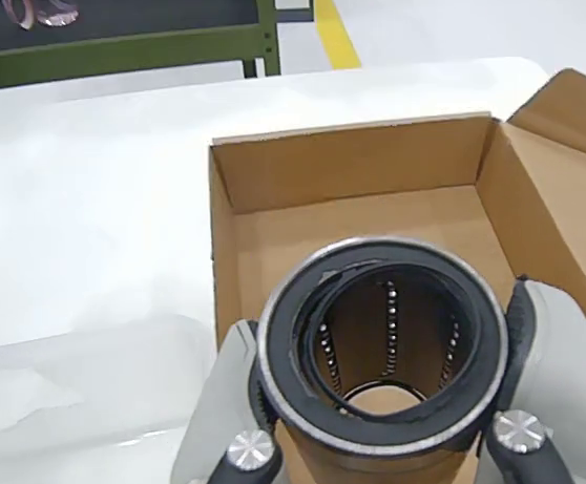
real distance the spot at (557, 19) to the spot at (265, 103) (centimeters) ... 188.3
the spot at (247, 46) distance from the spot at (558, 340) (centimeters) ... 90.6
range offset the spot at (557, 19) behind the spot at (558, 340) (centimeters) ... 181.4
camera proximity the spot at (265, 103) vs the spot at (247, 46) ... spot at (265, 103)
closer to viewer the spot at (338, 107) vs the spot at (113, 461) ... spot at (113, 461)
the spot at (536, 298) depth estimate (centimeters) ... 10.2
